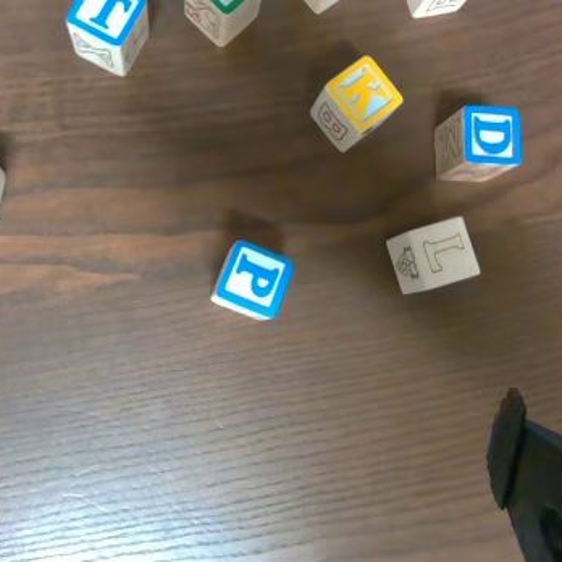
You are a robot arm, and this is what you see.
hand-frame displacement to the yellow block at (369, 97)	3 inches right, 2 inches up, 8 inches forward
